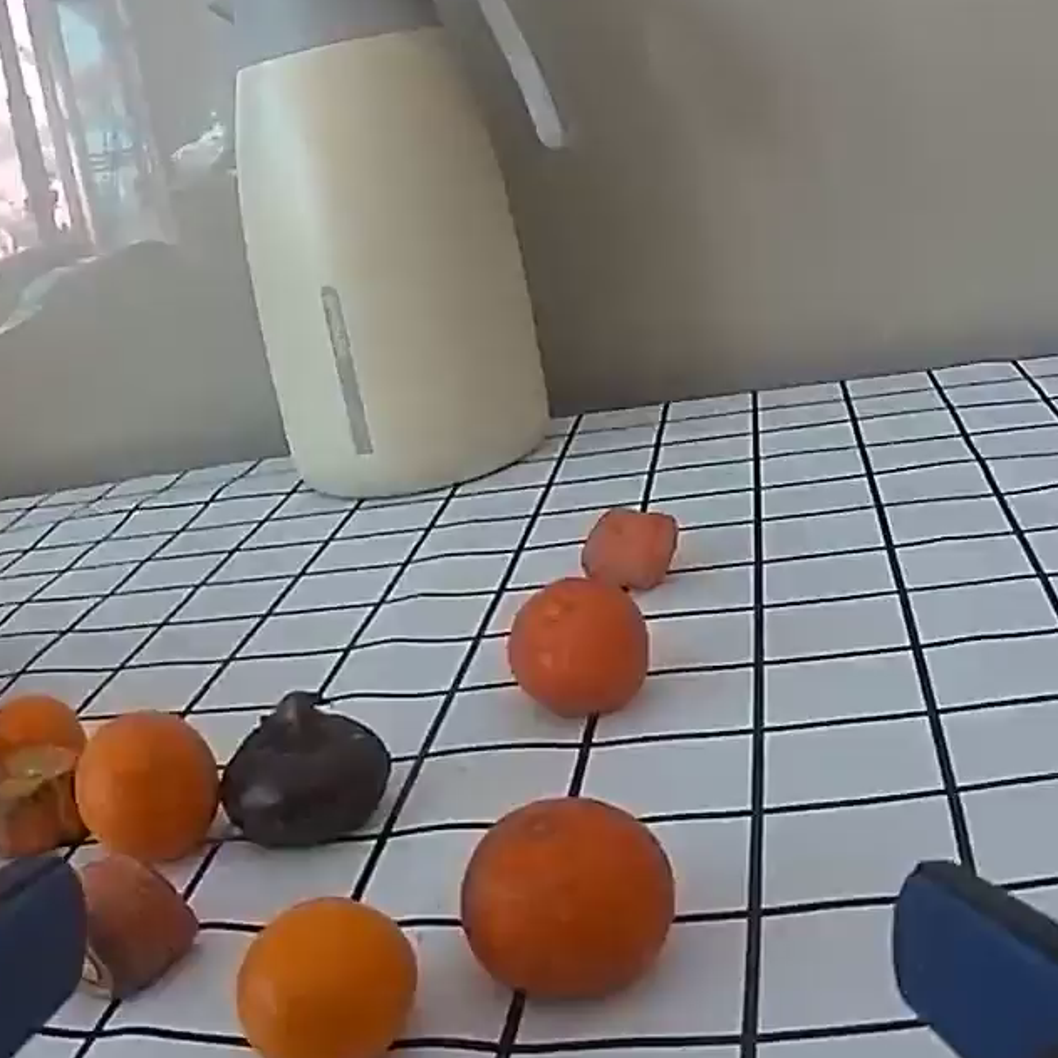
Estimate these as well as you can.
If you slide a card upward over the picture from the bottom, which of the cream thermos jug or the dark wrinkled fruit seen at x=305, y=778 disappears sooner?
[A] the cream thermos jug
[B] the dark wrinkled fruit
B

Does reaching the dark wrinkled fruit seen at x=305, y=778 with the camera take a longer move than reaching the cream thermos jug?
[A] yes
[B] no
B

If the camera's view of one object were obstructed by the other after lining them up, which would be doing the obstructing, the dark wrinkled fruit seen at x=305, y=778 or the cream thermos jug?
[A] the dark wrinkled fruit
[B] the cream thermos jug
A

